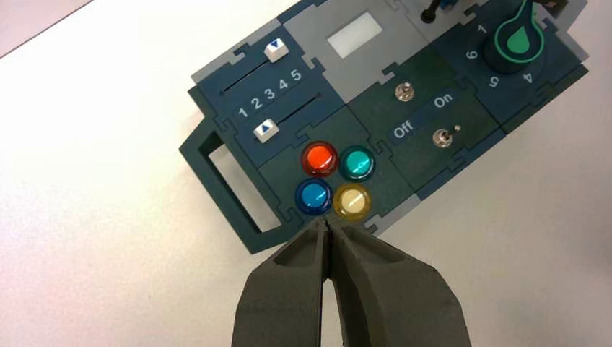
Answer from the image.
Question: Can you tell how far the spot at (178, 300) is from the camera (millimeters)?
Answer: 336 mm

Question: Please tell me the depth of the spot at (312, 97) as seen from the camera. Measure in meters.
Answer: 0.283 m

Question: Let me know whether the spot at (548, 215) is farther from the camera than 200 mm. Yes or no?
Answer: Yes

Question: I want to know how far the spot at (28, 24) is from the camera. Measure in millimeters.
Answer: 369 mm

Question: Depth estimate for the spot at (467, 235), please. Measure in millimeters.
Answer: 340 mm

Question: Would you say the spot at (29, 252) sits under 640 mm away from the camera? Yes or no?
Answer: Yes

